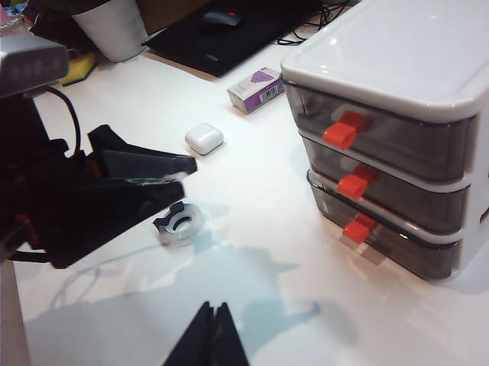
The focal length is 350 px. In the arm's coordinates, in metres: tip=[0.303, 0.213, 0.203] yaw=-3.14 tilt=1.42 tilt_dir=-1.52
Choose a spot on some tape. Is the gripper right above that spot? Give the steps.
Tape: pixel (181, 223)
Going straight down, the gripper lands: below the image
Offset right in the image ≈ -0.125 m
Offset up in the image ≈ 0.218 m
Image right, in the arm's axes = (cos(yaw), sin(yaw)) = (cos(-3.14), sin(-3.14)) = (-1.000, -0.002)
Image up, in the arm's axes = (-sin(yaw), cos(yaw)) = (0.002, -1.000)
Move = offset right · image right + offset up · image up = -0.125 · (-1.000, -0.002) + 0.218 · (0.002, -1.000) = (0.125, -0.218) m
Target = tip + move = (0.303, 0.213) + (0.125, -0.218) = (0.428, -0.005) m
Length of the move = √(0.125² + (-0.218)²) = 0.251 m
Lined up (within 0.02 m)? 0.251 ≥ 0.02, so no
